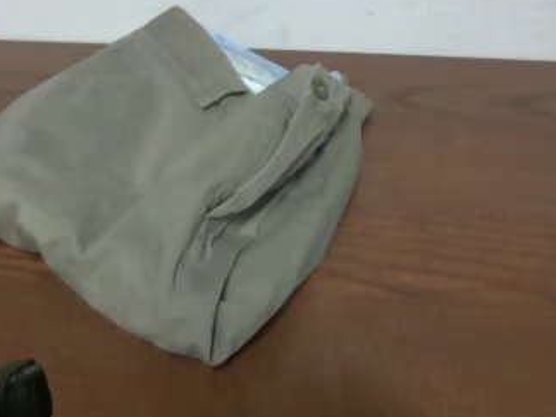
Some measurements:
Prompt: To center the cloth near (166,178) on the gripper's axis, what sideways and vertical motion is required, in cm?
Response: 9 cm left, 8 cm down

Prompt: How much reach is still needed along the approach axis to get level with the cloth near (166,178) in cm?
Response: 25 cm

